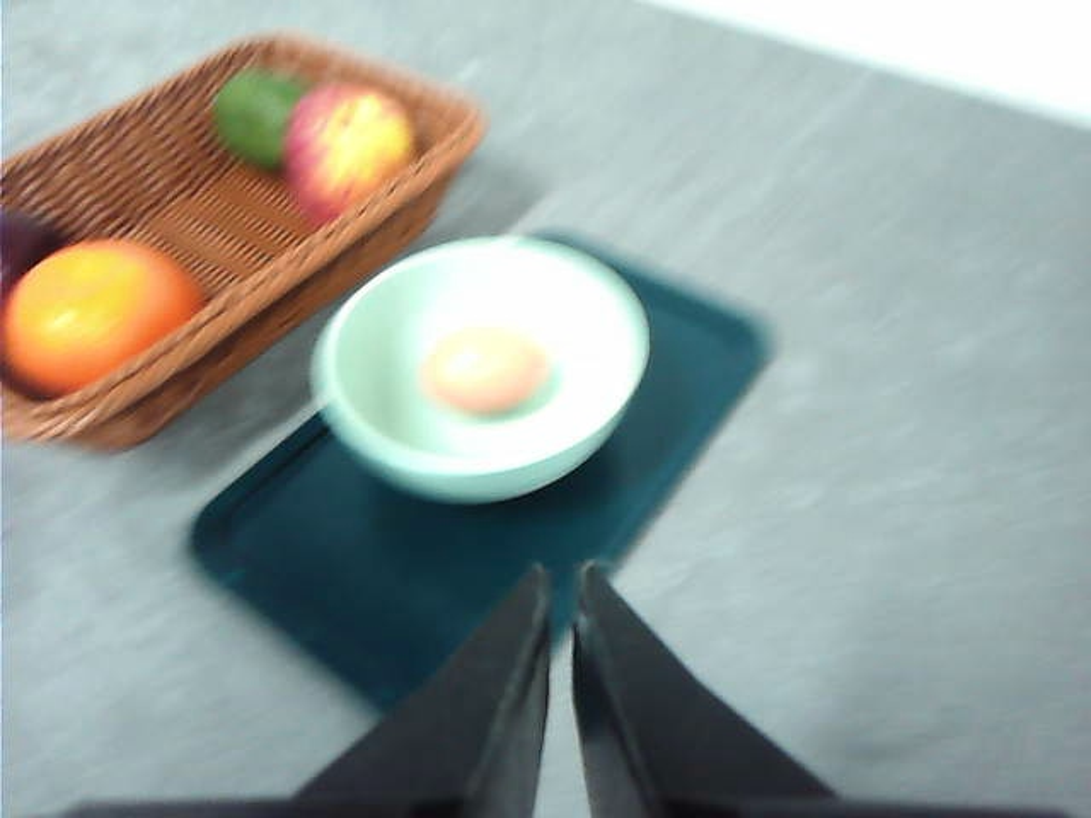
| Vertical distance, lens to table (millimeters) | 295 |
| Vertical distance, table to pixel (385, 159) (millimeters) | 61 |
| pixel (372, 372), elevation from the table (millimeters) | 42 |
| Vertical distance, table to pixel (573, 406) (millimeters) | 22 |
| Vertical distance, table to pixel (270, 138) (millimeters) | 47 |
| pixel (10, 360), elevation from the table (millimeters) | 46 |
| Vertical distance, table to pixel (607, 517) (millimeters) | 0 |
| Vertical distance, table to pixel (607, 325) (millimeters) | 52 |
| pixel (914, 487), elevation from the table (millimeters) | 0 |
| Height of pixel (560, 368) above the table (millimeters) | 25 |
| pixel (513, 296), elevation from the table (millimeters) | 45 |
